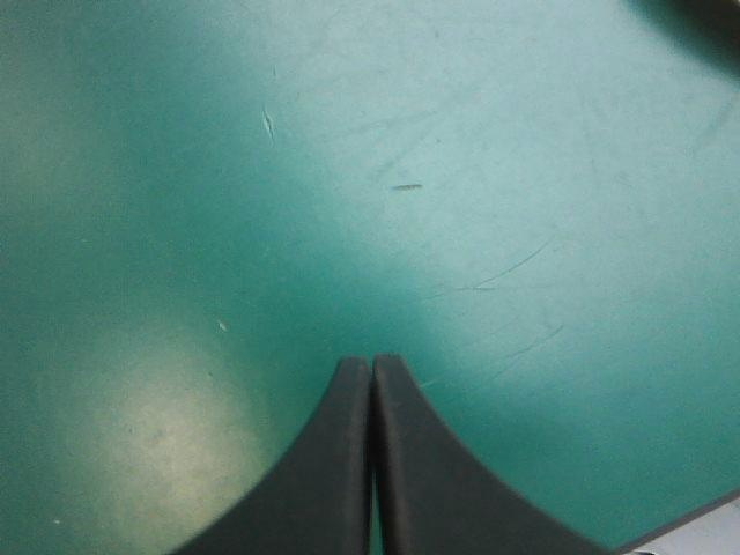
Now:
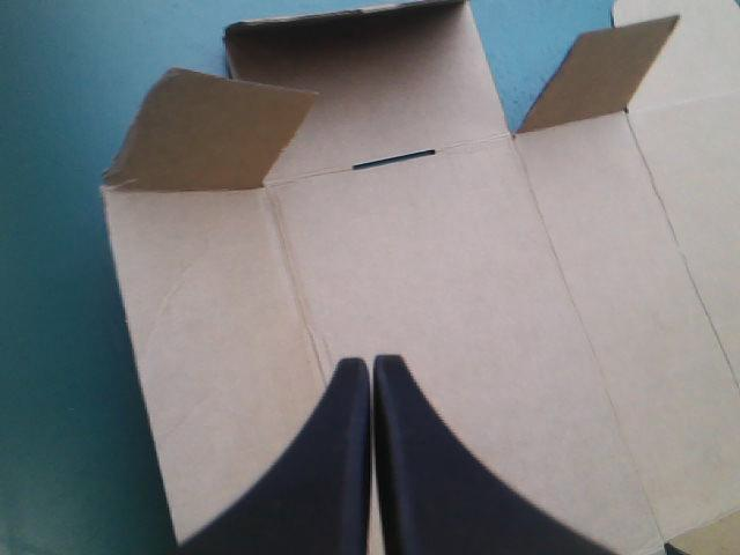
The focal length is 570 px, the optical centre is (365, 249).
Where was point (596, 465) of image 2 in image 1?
out of view
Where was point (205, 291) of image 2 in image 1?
out of view
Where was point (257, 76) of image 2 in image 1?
out of view
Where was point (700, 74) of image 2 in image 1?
out of view
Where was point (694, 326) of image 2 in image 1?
out of view
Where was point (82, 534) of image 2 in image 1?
out of view
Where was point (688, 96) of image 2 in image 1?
out of view
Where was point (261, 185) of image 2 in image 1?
out of view
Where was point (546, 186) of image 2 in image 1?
out of view
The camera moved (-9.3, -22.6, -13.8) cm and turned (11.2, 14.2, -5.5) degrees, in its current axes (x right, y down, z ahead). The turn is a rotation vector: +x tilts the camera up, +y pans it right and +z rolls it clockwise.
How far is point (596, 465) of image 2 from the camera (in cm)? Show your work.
Same point in image 1: out of view, so can't triangulate
Estimated depth ≈ 36.7 cm
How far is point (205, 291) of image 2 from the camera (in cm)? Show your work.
Same point in image 1: out of view, so can't triangulate
Estimated depth ≈ 34.2 cm
